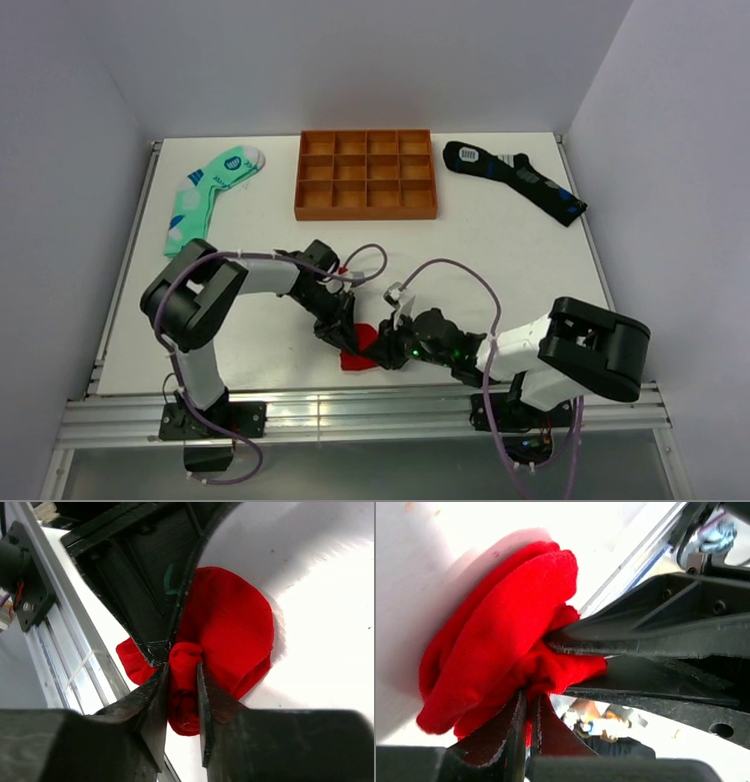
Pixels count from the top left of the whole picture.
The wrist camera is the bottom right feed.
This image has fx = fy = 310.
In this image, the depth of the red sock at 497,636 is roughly 97 mm.
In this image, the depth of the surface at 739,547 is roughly 820 mm.
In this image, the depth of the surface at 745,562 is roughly 825 mm.
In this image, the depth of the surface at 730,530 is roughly 772 mm.
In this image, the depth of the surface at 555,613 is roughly 134 mm.
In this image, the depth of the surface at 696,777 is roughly 32 mm.
